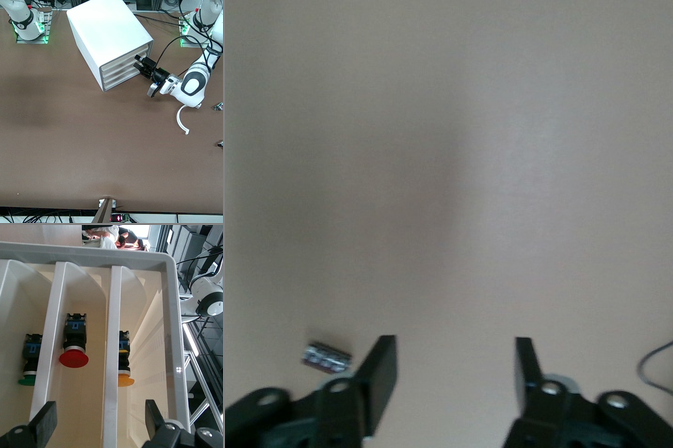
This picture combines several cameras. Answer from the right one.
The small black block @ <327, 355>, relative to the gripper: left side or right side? left
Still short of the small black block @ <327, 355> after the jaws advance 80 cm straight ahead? no
